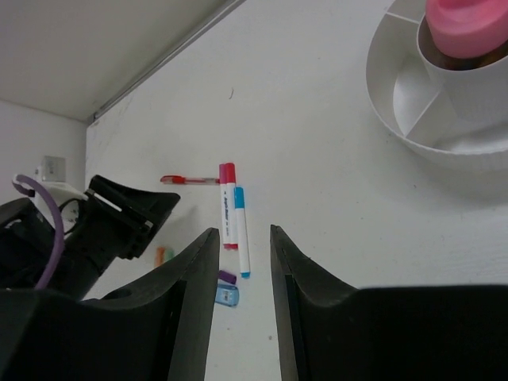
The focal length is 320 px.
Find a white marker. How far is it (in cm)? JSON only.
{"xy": [239, 190], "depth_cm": 43.6}
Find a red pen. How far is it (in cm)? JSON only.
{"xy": [171, 178], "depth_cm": 53.4}
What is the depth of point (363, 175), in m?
0.334
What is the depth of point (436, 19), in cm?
16.1
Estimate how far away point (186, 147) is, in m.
0.534
